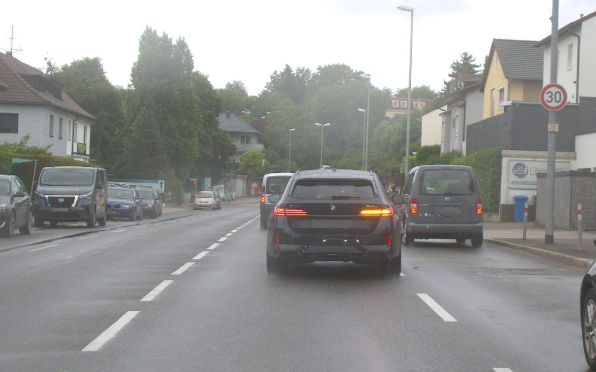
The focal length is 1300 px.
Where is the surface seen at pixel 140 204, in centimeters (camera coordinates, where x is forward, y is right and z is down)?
(5598, -674, 81)

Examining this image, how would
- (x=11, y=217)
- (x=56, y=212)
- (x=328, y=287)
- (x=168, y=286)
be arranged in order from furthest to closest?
(x=56, y=212), (x=11, y=217), (x=328, y=287), (x=168, y=286)

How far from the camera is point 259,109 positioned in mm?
17312

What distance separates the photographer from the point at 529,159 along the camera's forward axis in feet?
175

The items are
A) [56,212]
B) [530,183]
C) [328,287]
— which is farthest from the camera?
[530,183]

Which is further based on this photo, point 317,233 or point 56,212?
point 56,212

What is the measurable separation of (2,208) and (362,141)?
15047mm

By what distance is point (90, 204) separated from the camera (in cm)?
4023

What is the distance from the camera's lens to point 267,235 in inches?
677

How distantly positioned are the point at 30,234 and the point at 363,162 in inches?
618

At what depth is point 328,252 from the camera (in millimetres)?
17214

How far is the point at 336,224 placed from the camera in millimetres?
17165

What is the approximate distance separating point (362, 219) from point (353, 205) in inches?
8.8

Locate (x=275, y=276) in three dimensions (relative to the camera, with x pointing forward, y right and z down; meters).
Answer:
(17.32, -0.30, 1.20)

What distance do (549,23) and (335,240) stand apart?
1287cm

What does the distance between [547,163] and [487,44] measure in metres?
25.8

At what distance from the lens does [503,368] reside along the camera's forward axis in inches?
382

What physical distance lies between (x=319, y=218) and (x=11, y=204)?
15.0 meters

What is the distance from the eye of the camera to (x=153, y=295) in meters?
15.0

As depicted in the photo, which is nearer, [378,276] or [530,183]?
[378,276]

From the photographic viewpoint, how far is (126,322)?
1231 cm

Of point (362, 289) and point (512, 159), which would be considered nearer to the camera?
point (362, 289)

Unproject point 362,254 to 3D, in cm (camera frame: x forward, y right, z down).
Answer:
(1708, 84, 89)
